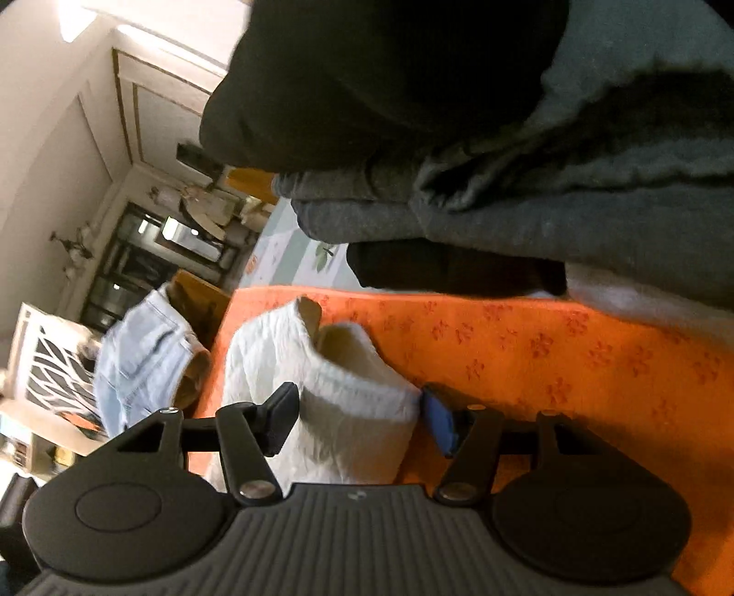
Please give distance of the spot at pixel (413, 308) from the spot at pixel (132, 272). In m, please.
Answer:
~5.60 m
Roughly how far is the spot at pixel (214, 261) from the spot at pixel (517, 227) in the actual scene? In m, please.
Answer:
~5.39 m
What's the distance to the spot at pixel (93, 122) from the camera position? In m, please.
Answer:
~2.42 m
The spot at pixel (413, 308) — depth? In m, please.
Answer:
~0.20 m
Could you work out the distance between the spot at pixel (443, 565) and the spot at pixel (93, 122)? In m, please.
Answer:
~4.21 m
